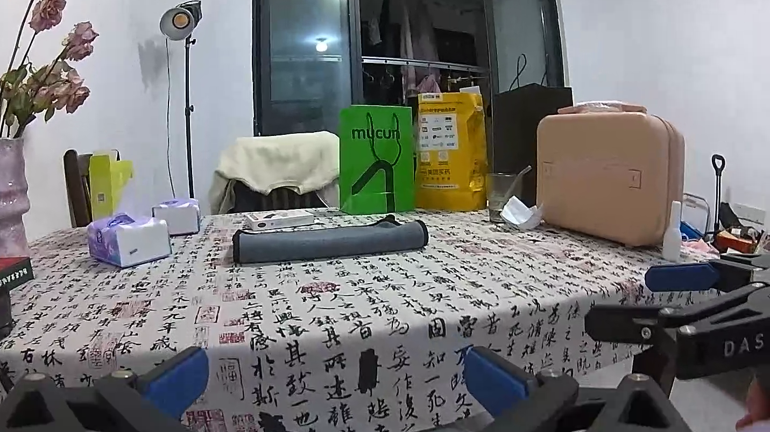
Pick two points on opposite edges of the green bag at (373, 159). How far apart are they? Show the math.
True size ≈ 18.7 cm
Endpoints: (340, 160), (414, 158)
Size in the image = √((414 - 340)² + (160 - 158)²) = 74 px
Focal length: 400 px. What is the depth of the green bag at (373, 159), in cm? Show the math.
Depth = focal length × true size / size in the image = 400 × 18.7 / 74 = 101.1 cm
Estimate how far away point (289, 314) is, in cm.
38.0
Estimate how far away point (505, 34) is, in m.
2.544
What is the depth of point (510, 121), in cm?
94.3
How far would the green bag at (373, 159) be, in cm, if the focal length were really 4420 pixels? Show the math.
Depth = focal length × true size / size in the image = 4420 × 18.7 / 74 = 1116.9 cm
